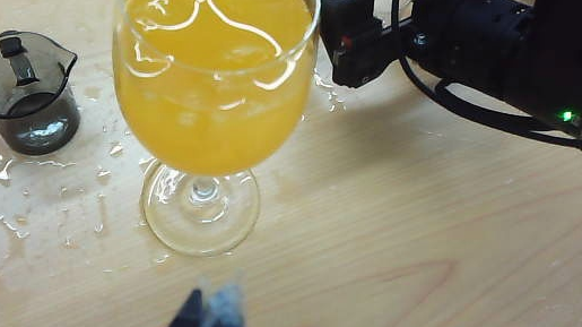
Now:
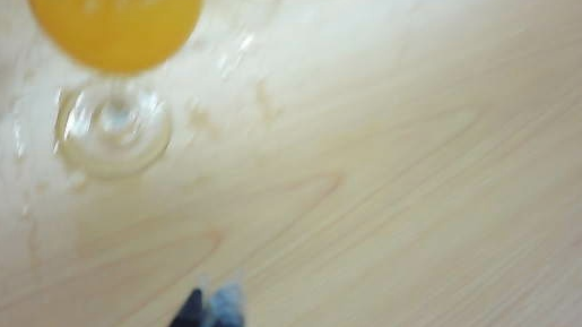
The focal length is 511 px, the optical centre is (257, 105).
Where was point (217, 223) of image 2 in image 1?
[312, 316]
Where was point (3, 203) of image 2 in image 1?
[87, 286]
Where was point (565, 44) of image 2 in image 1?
out of view
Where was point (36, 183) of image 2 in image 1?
[120, 265]
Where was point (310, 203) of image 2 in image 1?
[418, 294]
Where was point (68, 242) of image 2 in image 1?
out of view
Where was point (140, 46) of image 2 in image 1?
[237, 151]
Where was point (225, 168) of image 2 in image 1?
[319, 250]
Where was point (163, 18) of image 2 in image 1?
[264, 122]
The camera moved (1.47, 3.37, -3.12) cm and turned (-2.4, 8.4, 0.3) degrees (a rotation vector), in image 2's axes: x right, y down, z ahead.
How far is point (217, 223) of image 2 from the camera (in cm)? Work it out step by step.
Same point in image 1: (312, 316)
Lens distortion: small
Without the rotation = (312, 316) rotated by (2.4, -8.4, -0.3) degrees = (238, 290)
Parallax in y = 290 - 223 = 67 px
Pixels from centre = 290 - 105 = 185 px
Depth = (focal length · move down - pixels from centre · move ahead) / parallax = (511 · 3.37 - 185 · (-3.12)) / 67 = (1722.07 - (-577.2)) / 67 = 2299.27 / 67 = 34.3 cm
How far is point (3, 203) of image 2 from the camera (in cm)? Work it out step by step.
Same point in image 1: (87, 286)
Lens distortion: small
Without the rotation = (87, 286) rotated by (2.4, -8.4, -0.3) degrees = (3, 274)
Parallax in y = 274 - 203 = 71 px
Pixels from centre = 274 - 105 = 169 px
Depth = (focal length · move down - pixels from centre · move ahead) / parallax = (511 · 3.37 - 169 · (-3.12)) / 71 = (1722.07 - (-527.28)) / 71 = 2249.35 / 71 = 31.7 cm
